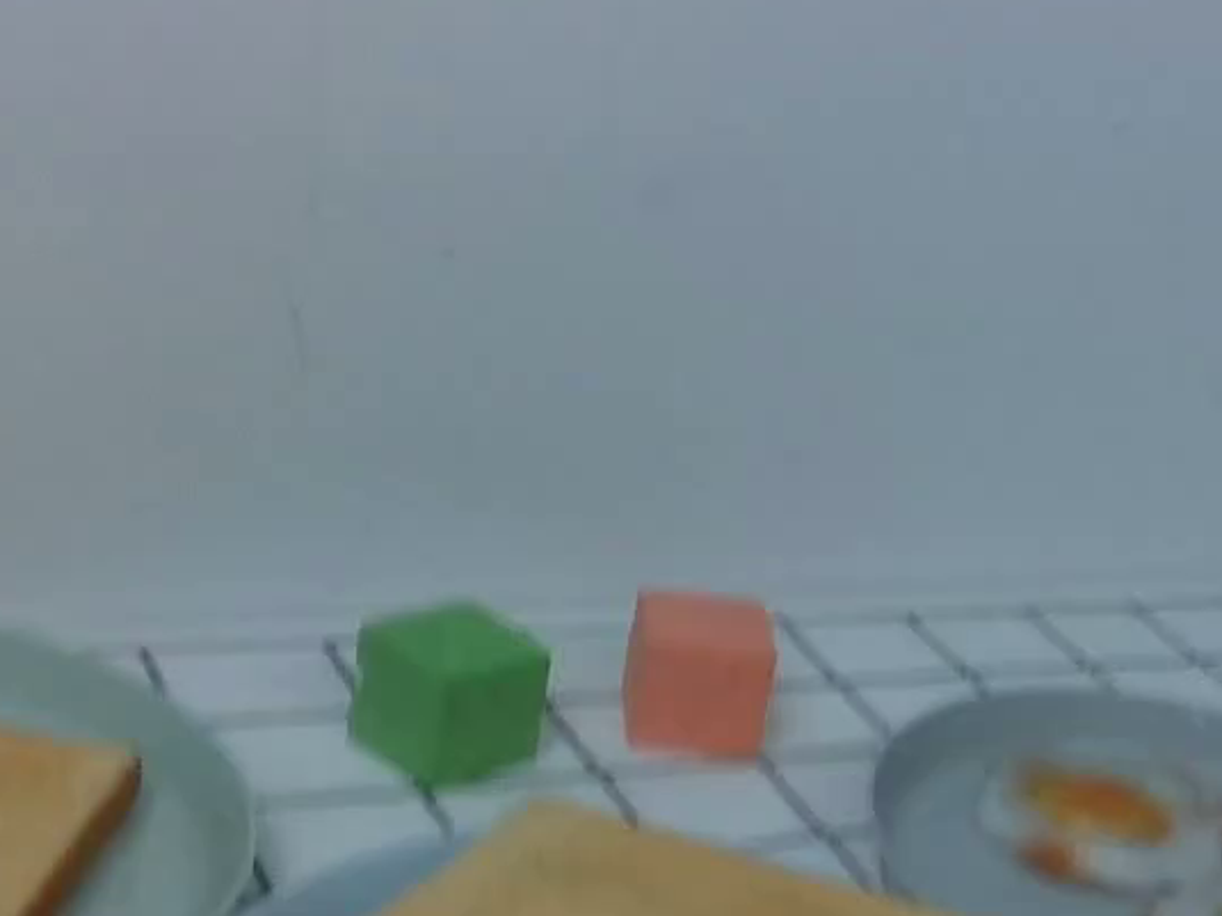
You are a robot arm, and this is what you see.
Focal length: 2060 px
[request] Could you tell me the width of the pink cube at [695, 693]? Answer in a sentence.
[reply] A gripper closing on the pink cube at [695, 693] needs an opening of about 0.039 m.
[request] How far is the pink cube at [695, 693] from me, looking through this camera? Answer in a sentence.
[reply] The pink cube at [695, 693] lies at roughly 0.559 m from the camera.
